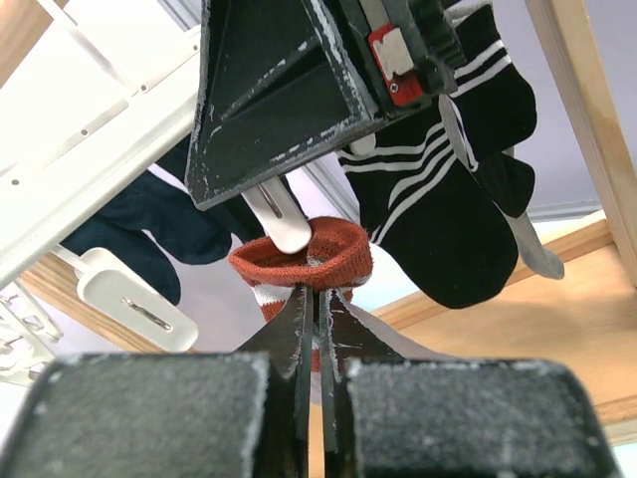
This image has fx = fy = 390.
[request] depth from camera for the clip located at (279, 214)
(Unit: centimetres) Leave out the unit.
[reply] 15.0
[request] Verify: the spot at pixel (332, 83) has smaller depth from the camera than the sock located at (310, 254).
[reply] Yes.
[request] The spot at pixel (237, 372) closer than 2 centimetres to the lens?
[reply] No.
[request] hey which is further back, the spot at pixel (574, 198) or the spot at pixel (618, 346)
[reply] spot at pixel (574, 198)
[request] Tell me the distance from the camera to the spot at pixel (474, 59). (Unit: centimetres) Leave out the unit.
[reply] 17.9
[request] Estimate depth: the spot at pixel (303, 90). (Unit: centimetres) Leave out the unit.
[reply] 11.0
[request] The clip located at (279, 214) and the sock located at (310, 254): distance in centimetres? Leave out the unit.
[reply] 1.9
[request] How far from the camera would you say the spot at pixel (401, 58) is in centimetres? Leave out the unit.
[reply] 9.3
